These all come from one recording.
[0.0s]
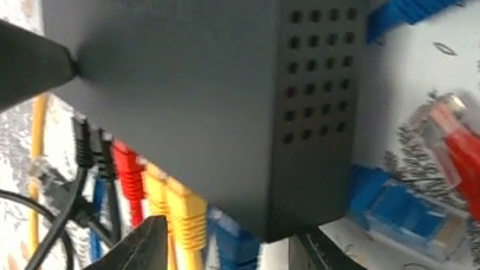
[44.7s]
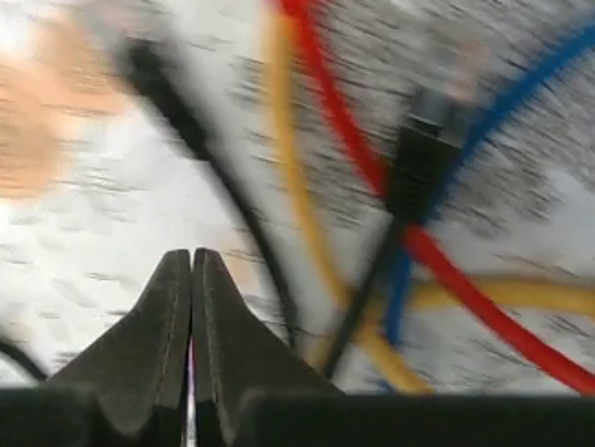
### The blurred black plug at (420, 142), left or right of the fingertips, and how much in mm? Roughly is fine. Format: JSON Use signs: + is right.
{"right_mm": 46}

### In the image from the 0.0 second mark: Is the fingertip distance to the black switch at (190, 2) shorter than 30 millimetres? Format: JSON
{"value": false}

